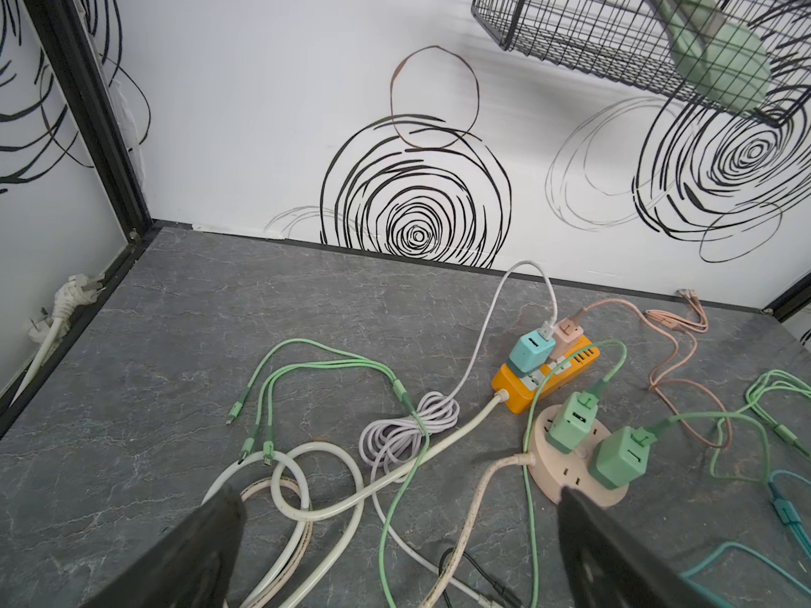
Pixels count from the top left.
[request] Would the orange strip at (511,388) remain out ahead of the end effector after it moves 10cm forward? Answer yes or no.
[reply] Yes.
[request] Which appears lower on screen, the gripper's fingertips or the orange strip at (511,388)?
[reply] The gripper's fingertips.
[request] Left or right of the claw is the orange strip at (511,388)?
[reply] Right.
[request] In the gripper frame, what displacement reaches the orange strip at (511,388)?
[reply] Right: 13.3cm; down: 16.8cm; forward: 25.3cm.
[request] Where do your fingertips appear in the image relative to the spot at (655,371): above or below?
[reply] Below.
